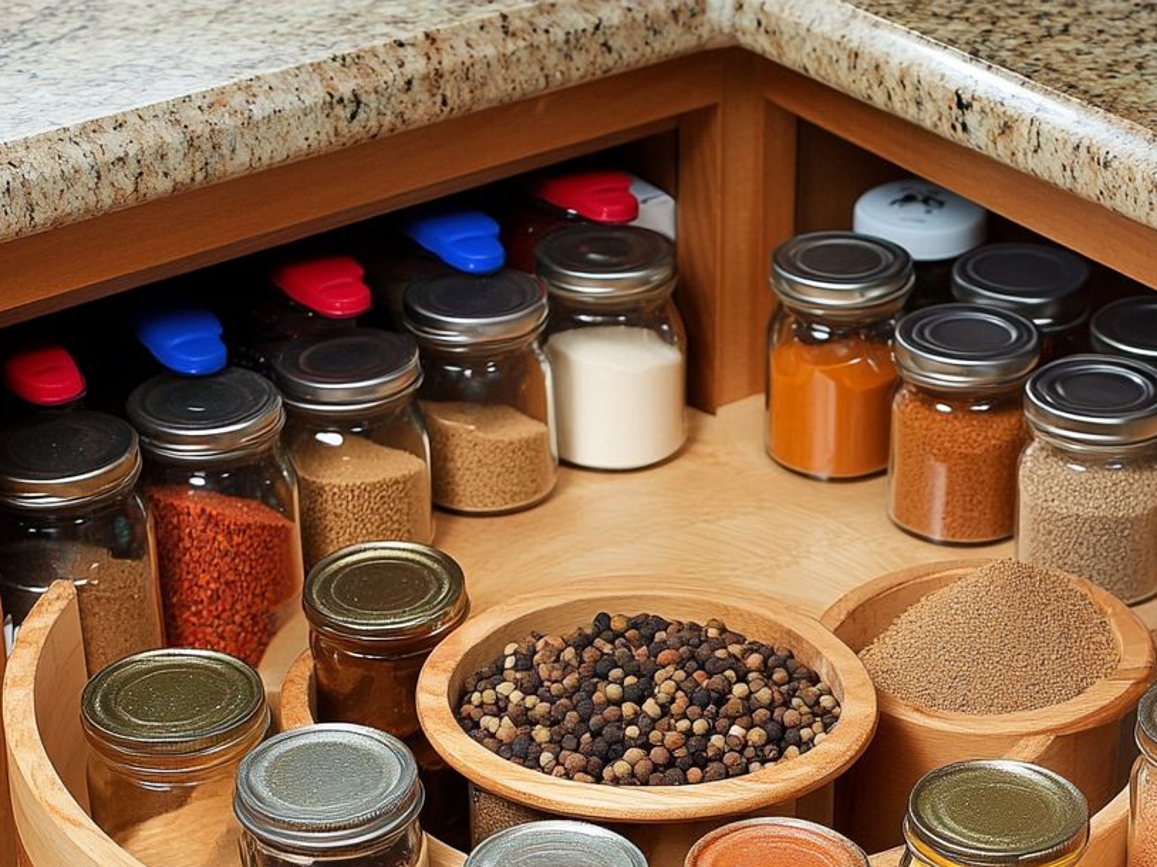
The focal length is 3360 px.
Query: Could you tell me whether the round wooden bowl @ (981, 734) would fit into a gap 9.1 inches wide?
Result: Yes.
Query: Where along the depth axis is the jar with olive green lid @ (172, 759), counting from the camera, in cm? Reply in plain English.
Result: The jar with olive green lid @ (172, 759) sits 120.4 centimetres from the camera.
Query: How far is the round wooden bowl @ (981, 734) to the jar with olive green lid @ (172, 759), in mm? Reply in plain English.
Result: Measured in 3D, the distance from the round wooden bowl @ (981, 734) to the jar with olive green lid @ (172, 759) is 297 millimetres.
